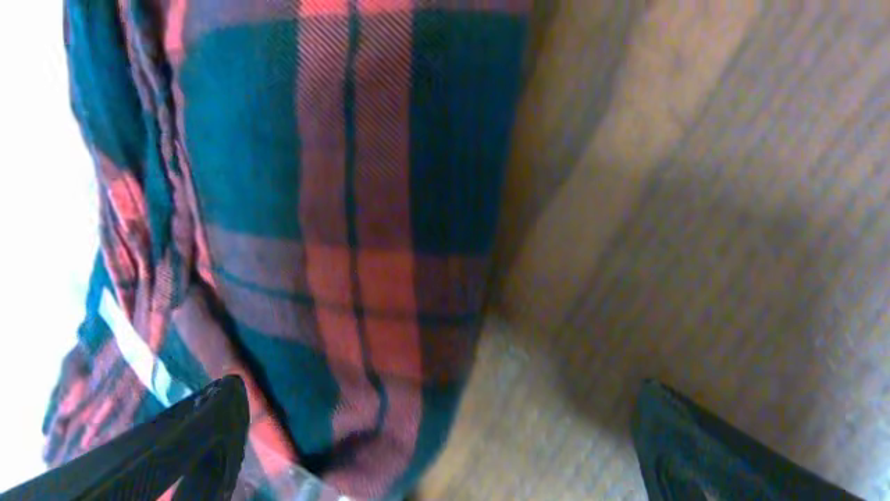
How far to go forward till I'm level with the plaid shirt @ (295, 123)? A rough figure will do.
3 cm
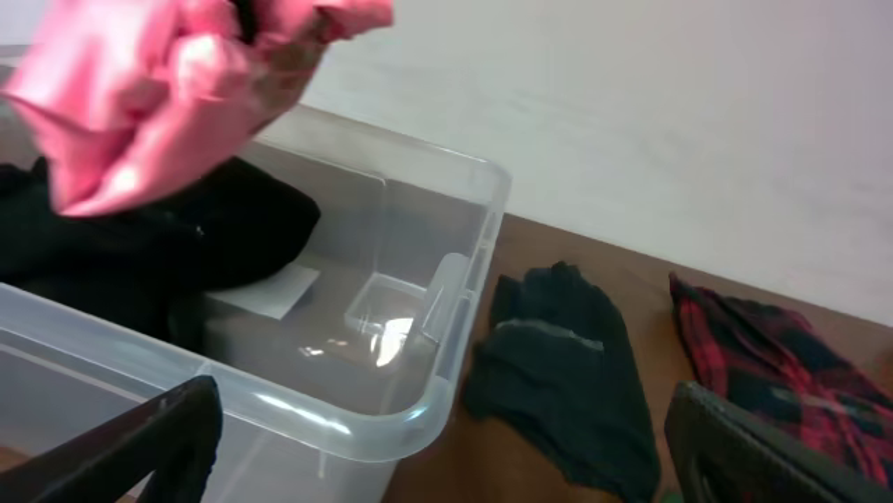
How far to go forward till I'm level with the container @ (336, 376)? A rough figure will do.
17 cm
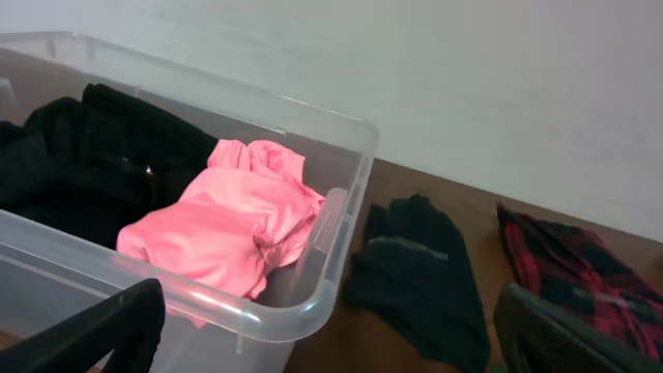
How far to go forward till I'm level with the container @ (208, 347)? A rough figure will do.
7 cm
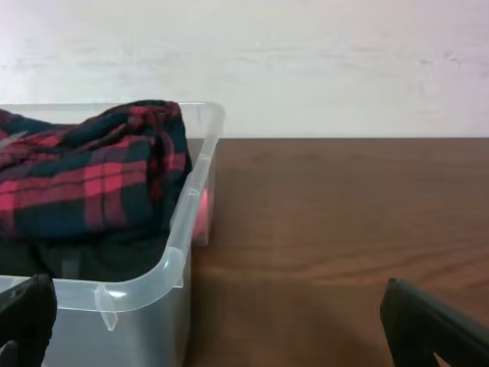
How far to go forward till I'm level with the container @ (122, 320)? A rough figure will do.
4 cm
